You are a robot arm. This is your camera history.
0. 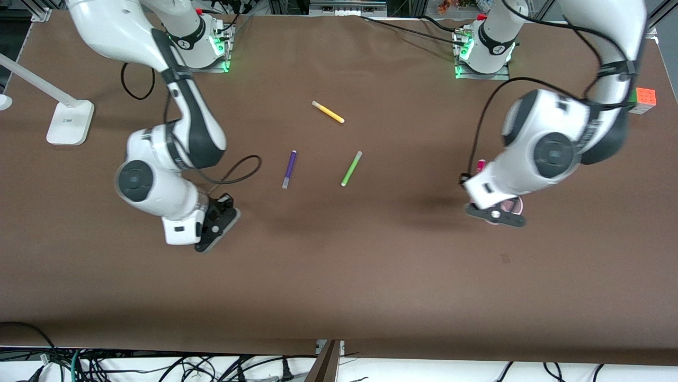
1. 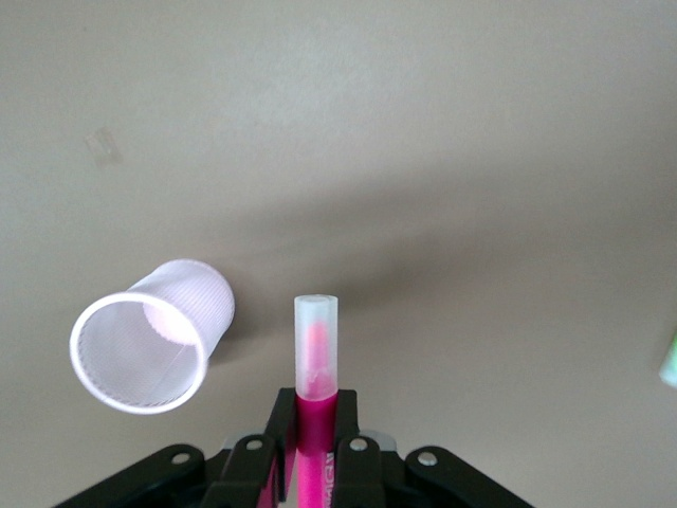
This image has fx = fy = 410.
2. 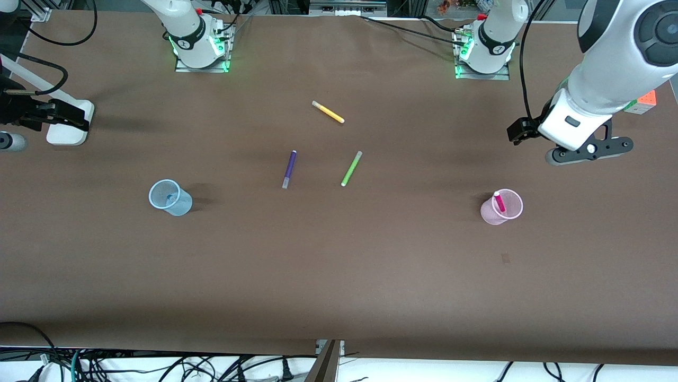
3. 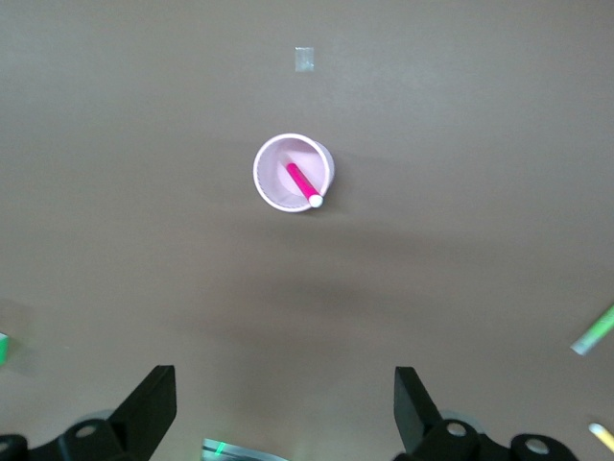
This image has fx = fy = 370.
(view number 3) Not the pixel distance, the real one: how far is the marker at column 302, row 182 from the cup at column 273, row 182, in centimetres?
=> 6 centimetres
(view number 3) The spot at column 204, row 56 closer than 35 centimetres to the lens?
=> nope
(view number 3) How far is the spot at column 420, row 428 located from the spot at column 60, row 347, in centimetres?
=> 75 centimetres
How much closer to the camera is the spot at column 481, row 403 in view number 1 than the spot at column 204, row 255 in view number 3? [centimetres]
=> 18 centimetres
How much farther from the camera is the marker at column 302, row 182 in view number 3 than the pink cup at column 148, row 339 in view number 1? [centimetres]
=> 9 centimetres
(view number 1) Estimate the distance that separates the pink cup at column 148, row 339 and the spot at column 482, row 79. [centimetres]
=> 35 centimetres
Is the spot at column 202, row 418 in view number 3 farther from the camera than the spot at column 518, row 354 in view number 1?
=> yep
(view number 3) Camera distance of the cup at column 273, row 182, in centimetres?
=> 50 centimetres
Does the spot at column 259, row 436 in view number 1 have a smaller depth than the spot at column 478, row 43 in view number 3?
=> yep
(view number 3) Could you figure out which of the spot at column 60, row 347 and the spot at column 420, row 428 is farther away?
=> the spot at column 60, row 347
